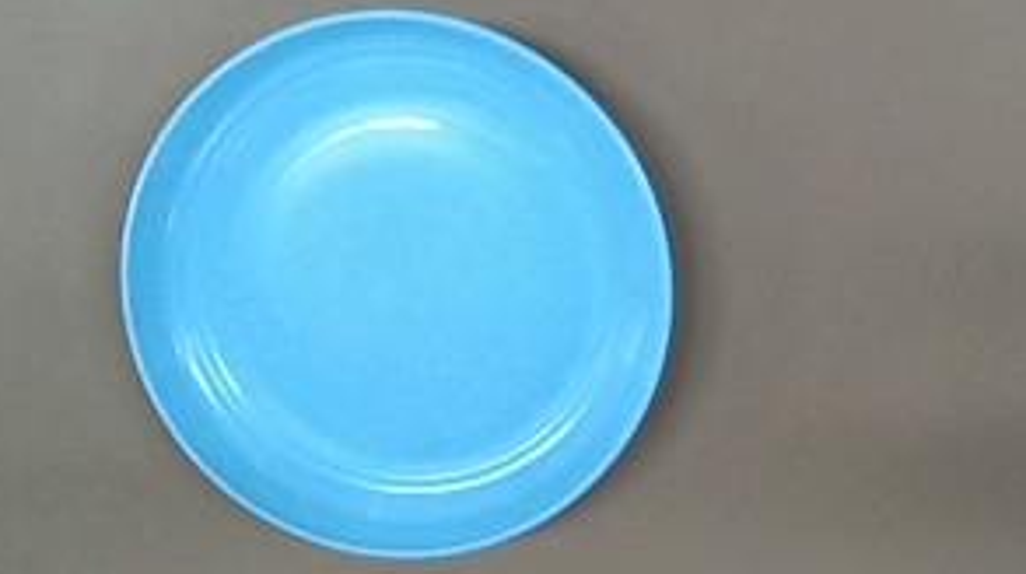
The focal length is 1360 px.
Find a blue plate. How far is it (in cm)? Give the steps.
Position in the image: (400, 250)
Opposite edges: (124, 283), (670, 283)
Apparent size = 670 - 124 = 546 px
Physical size ~ 19.8 cm
Depth = focal length * physical size / apparent size = 1360 * 19.8 / 546 = 49.3 cm
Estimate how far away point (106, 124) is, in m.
0.50
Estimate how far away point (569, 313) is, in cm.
49.4
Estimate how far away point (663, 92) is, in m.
0.49
